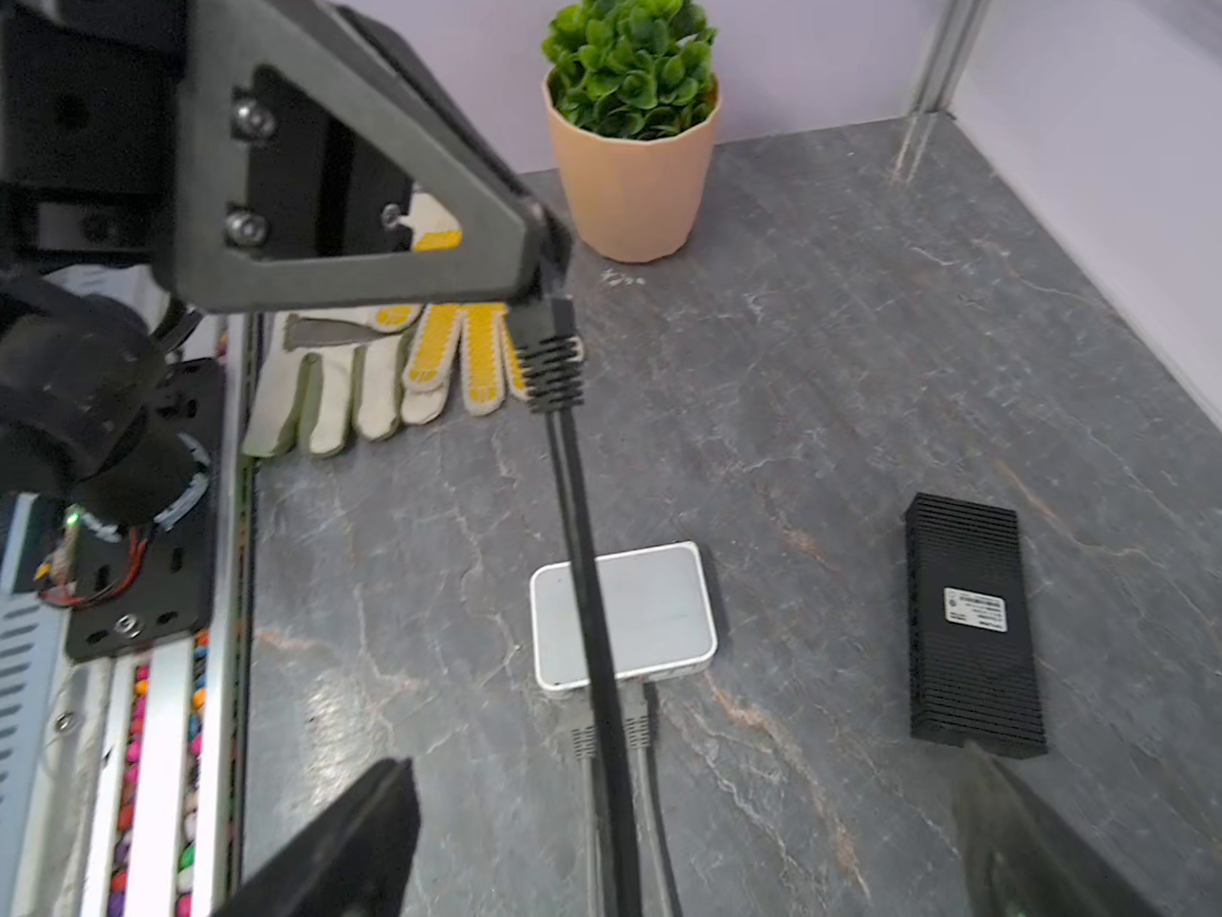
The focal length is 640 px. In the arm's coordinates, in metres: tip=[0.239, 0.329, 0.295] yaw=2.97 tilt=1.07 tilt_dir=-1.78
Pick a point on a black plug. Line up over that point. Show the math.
Black plug: at (553, 355)
Spot straight below the gripper: (643, 873)
Offset right in the image ≈ -0.026 m
Offset up in the image ≈ 0.079 m
Image right, in the arm's axes = (cos(yaw), sin(yaw)) = (cos(2.97), sin(2.97)) = (-0.985, 0.171)
Image up, in the arm's axes = (-sin(yaw), cos(yaw)) = (-0.171, -0.985)
Move = offset right × image right + offset up × image up = -0.026 × (-0.985, 0.171) + 0.079 × (-0.171, -0.985) = (0.012, -0.082) m
Goal = tip + move = (0.239, 0.329) + (0.012, -0.082) = (0.251, 0.247) m
Length of the move = √(0.012² + (-0.082)²) = 0.083 m
Lined up already (within 0.02 m)? 0.083 ≥ 0.02, so no
